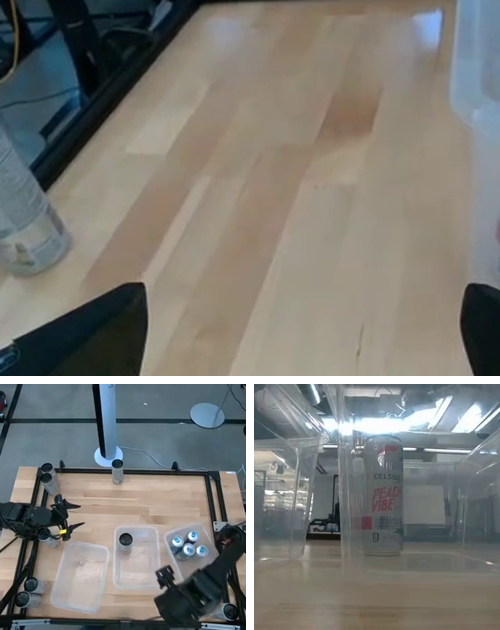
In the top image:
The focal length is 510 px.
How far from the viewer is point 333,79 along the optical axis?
541mm

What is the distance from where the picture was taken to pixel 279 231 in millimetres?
391

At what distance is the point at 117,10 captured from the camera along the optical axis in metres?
3.09

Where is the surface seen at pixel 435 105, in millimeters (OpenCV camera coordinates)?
(173, -76, 477)

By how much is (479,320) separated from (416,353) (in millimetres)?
222

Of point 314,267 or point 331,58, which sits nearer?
point 314,267

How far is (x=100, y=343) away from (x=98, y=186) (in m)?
0.41

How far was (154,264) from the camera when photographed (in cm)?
38.8

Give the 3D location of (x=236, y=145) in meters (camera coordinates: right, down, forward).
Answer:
(-0.013, -0.039, 0.483)

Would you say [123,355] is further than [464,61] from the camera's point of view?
No

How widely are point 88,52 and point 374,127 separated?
2058mm

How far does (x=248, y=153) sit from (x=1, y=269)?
0.24 metres

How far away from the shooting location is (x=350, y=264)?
13.99 inches

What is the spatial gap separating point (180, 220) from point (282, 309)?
5.04 inches

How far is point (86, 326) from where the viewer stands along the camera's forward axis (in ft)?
0.27

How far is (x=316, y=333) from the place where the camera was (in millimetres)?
319

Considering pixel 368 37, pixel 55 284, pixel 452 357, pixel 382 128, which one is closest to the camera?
pixel 452 357

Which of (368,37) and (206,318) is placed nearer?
(206,318)

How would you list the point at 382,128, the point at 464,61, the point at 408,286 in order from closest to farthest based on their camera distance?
the point at 464,61 → the point at 408,286 → the point at 382,128

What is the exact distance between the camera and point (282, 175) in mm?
440

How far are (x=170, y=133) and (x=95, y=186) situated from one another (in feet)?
0.31

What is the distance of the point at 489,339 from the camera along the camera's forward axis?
0.09 metres

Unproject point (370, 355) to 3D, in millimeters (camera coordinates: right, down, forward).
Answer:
(73, 102, 302)
